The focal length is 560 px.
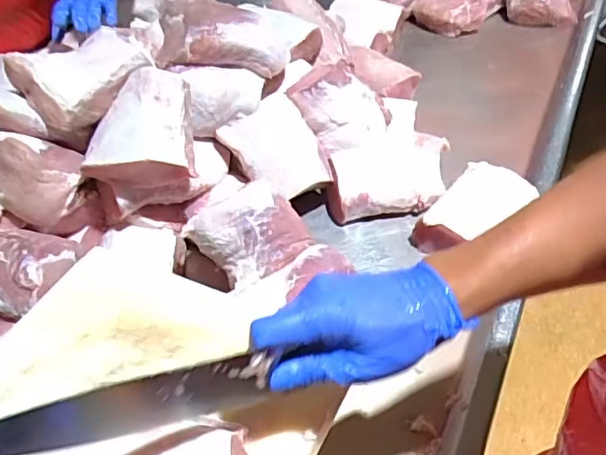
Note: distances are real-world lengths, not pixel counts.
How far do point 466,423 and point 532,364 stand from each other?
0.974 metres

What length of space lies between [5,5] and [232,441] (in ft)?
3.910

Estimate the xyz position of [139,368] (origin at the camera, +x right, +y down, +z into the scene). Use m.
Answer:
(-0.139, 0.121, 0.474)

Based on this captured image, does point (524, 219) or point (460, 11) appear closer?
point (524, 219)

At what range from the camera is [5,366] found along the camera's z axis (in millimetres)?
489

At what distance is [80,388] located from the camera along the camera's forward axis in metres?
0.458

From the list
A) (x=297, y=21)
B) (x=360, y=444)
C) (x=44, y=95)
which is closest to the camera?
(x=360, y=444)

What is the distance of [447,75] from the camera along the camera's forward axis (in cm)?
110.4

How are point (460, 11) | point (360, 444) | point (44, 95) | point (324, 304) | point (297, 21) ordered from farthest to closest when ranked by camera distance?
point (460, 11), point (297, 21), point (44, 95), point (360, 444), point (324, 304)

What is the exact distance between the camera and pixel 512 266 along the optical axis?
375mm

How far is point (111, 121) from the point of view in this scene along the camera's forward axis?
707 millimetres

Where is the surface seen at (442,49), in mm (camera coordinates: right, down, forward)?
(297, -380, 1186)

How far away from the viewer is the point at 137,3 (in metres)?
1.293

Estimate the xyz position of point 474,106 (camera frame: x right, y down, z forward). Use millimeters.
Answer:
(317, -223, 1028)

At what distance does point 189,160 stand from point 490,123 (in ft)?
1.862

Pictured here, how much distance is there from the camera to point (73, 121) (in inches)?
28.08

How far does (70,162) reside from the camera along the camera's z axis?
2.348ft

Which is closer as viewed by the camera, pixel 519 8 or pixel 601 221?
pixel 601 221

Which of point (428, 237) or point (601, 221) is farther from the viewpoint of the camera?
point (428, 237)

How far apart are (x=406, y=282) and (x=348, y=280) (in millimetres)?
39

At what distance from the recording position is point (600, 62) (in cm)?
138.3

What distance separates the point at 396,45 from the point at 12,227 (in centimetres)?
82.1

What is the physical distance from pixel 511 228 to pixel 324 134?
0.476 meters
